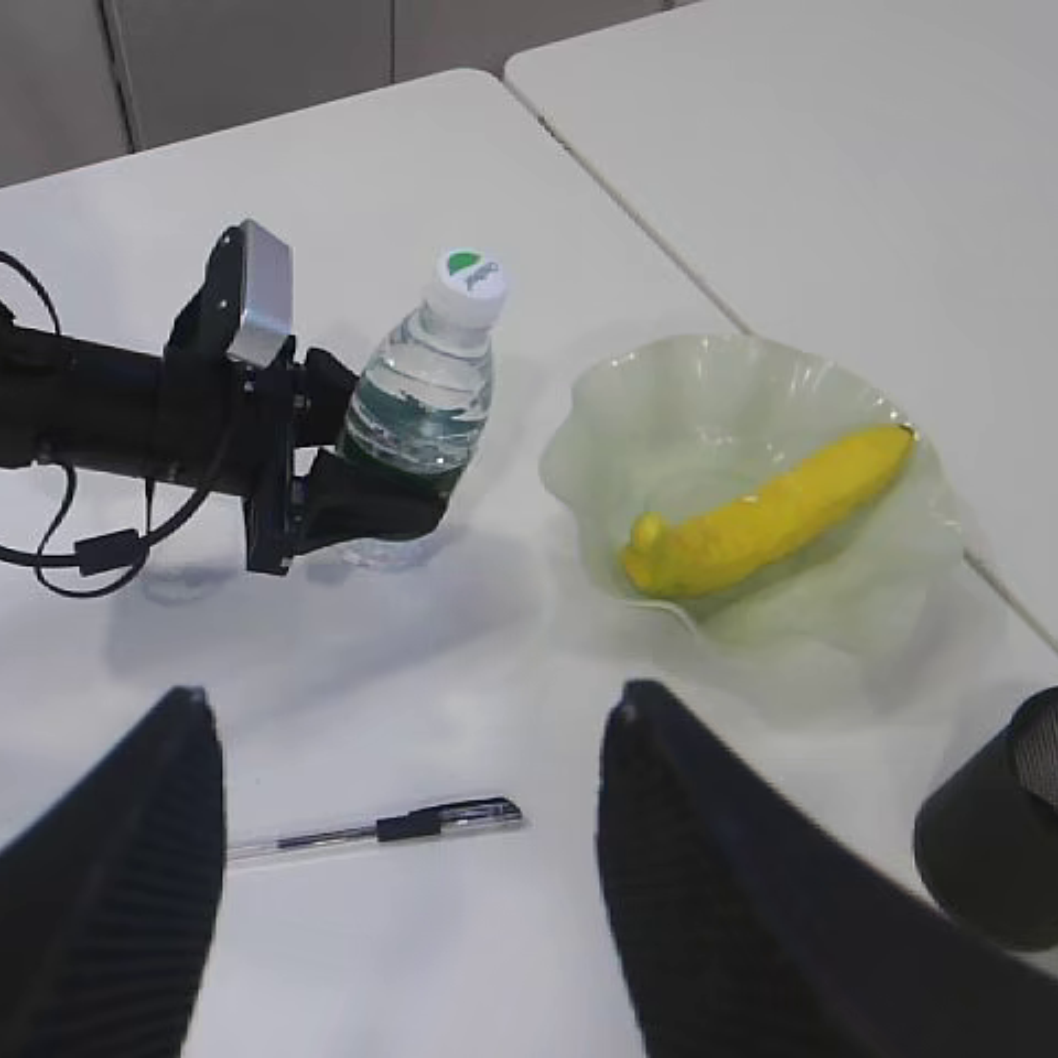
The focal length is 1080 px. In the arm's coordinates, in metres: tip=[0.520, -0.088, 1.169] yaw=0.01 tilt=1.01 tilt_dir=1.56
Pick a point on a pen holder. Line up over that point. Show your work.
Pen holder: at (1032, 816)
Where the gripper would land: below the image
Error right in the image ~ 0.260 m
Error up in the image ~ 0.076 m
Image right, in the arm's axes = (cos(yaw), sin(yaw)) = (cos(0.01), sin(0.01)) = (1.000, 0.010)
Image up, in the arm's axes = (-sin(yaw), cos(yaw)) = (-0.010, 1.000)
Move = error right * image right + error up * image up = 0.260 * (1.000, 0.010) + 0.076 * (-0.010, 1.000) = (0.259, 0.079) m
Target = tip + move = (0.520, -0.088) + (0.259, 0.079) = (0.779, -0.009) m
Length of the move = sqrt(0.259**2 + 0.079**2) = 0.271 m
Lined up before the move (within 0.02 m)? 0.271 >= 0.02, so no
